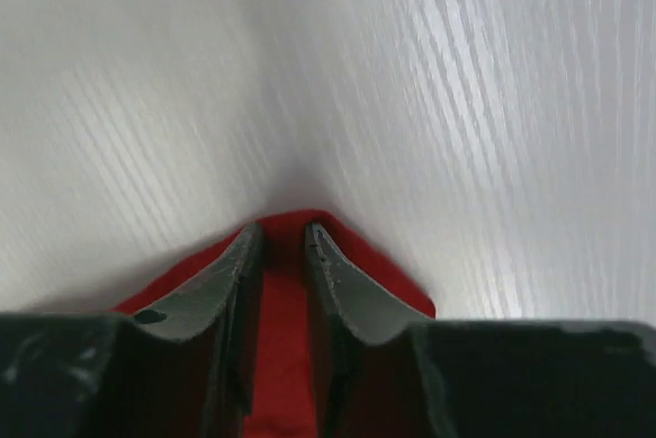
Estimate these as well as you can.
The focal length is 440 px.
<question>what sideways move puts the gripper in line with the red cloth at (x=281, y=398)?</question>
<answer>0.2 cm left</answer>
